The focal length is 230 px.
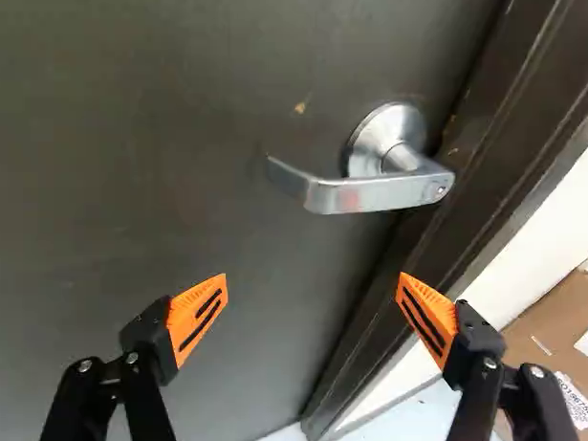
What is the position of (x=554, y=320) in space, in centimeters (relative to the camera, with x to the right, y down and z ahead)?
(74.9, 28.9, 57.8)

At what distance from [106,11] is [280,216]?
151 mm

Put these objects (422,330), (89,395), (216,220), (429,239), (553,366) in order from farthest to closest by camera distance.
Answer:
(553,366), (429,239), (216,220), (422,330), (89,395)

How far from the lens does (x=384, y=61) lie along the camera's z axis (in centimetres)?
15.6

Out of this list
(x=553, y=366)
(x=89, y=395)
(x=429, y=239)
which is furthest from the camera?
(x=553, y=366)

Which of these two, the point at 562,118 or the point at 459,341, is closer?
the point at 459,341

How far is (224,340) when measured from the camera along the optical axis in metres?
0.282

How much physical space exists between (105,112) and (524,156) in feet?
0.905

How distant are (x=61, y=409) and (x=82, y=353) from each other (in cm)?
16.8

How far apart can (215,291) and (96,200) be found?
0.304 feet

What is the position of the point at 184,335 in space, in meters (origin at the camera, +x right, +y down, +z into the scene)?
(-0.063, 0.066, 0.130)

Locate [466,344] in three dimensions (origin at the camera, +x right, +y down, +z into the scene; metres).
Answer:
(0.084, 0.061, 0.102)

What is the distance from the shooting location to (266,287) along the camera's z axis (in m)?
0.253

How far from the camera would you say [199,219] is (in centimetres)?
17.5

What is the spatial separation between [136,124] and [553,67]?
0.270m

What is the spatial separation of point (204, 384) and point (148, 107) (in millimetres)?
366

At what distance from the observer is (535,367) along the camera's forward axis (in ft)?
0.298

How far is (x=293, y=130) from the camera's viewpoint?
16.1 centimetres

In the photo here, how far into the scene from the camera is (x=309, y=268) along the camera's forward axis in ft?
0.854

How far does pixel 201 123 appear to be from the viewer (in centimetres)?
14.0

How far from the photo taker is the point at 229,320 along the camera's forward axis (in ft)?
0.863

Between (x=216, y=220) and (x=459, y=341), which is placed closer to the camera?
(x=459, y=341)

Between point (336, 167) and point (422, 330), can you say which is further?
point (336, 167)
